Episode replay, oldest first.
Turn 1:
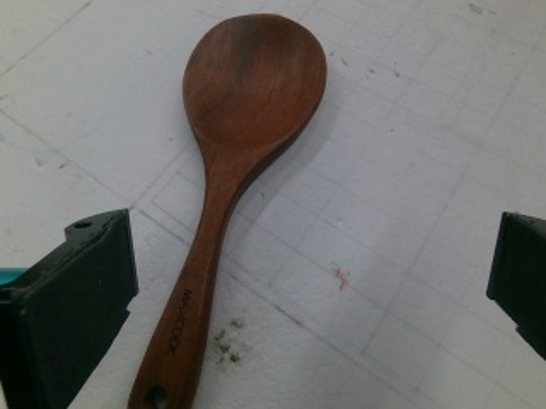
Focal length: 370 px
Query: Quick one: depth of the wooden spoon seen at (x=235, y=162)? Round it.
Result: around 17 cm
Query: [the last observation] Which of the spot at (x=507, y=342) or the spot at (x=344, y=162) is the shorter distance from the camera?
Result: the spot at (x=507, y=342)
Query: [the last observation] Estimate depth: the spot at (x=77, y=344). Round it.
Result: around 7 cm
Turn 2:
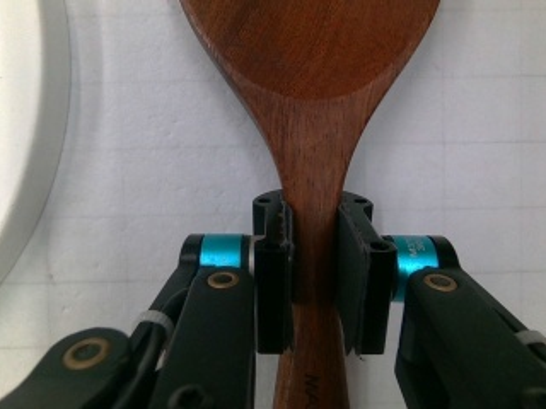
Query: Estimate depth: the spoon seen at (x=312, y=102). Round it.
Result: around 8 cm
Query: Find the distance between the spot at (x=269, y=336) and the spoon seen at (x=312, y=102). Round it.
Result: around 5 cm
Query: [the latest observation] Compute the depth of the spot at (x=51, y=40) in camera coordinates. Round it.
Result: around 10 cm
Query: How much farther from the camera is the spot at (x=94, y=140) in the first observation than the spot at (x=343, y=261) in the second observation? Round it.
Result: 12 cm
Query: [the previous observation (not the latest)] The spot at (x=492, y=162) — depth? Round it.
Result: around 18 cm
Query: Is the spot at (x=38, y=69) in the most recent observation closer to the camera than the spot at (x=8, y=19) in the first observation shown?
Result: yes
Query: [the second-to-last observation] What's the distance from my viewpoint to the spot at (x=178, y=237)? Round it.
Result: around 17 cm
